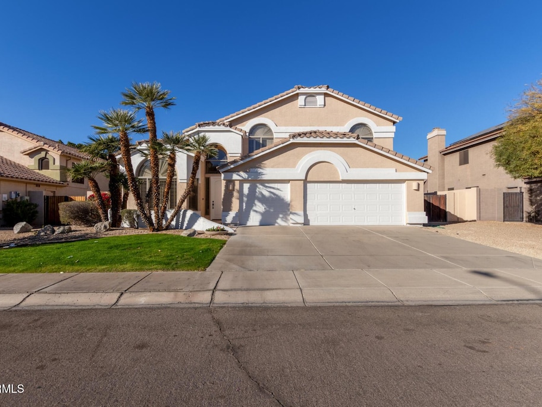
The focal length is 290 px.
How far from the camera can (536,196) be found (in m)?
18.8

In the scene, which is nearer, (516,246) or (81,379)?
(81,379)

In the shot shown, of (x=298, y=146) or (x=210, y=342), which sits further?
(x=298, y=146)

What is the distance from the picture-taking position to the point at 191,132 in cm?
1857

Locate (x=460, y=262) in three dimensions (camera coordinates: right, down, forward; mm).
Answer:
(5058, 1578, 8091)

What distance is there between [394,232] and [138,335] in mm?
12108

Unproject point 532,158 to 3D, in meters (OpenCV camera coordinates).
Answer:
(10.49, -1.82, 12.22)

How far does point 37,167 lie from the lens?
2100 cm

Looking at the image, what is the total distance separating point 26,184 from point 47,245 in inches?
429

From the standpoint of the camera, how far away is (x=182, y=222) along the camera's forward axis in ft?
46.2

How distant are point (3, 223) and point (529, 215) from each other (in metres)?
30.9

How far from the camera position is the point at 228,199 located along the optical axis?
52.3 feet

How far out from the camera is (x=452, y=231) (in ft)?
47.3

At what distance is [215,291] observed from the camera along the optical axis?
5514 mm

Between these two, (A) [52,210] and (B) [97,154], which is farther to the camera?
(A) [52,210]

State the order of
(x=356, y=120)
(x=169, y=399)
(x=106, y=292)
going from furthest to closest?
1. (x=356, y=120)
2. (x=106, y=292)
3. (x=169, y=399)

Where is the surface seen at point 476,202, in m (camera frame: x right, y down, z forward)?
(13.18, -0.04, 19.41)

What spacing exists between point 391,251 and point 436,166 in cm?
2022

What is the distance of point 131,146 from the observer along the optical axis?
14238 millimetres

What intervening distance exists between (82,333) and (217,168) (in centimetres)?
1298

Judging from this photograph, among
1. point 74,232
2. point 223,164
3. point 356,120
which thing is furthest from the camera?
point 356,120

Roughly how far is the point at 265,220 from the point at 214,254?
7520mm

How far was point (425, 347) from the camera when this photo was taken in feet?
12.3
